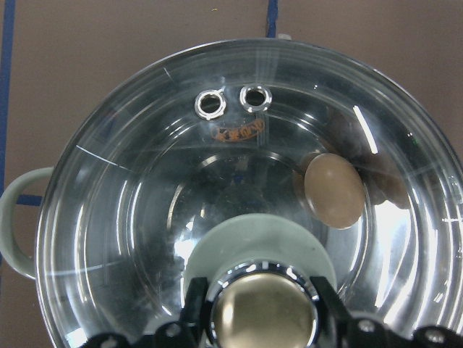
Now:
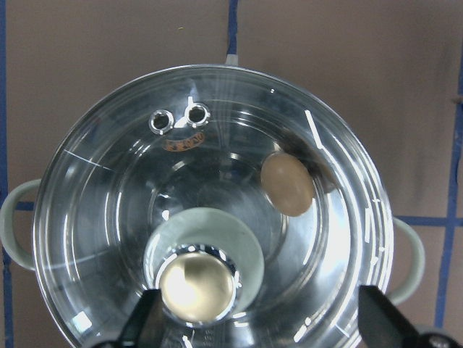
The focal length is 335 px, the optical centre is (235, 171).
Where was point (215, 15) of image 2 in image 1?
out of view
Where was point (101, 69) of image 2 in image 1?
[120, 50]
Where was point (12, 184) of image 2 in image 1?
[8, 176]
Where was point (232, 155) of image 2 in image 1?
[271, 155]
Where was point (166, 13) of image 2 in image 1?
out of view
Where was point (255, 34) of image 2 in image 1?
[296, 22]
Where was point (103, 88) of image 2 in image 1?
[121, 72]
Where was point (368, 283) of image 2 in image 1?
[442, 313]
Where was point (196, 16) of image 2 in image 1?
out of view
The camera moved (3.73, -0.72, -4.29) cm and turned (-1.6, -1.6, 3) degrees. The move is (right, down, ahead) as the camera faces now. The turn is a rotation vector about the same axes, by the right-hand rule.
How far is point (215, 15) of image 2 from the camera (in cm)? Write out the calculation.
Same point in image 1: out of view, so can't triangulate
Estimated depth ≈ 34.4 cm
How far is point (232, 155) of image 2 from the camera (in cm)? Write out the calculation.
Same point in image 1: (271, 155)
Lens distortion: small
Corrected for the turn = (271, 155) rotated by (1.6, 1.6, -3) degrees = (279, 143)
Shift in x = 279 − 232 = 47 px
Pixels from centre = 279 − 235 = 44 px
Depth = (focal length × move right − pixels from centre × move ahead) ÷ shift = (335 × 3.73 − 44 × (-4.29)) ÷ 47 = (1249.55 − (-188.76)) ÷ 47 = 1438.31 ÷ 47 = 30.6 cm
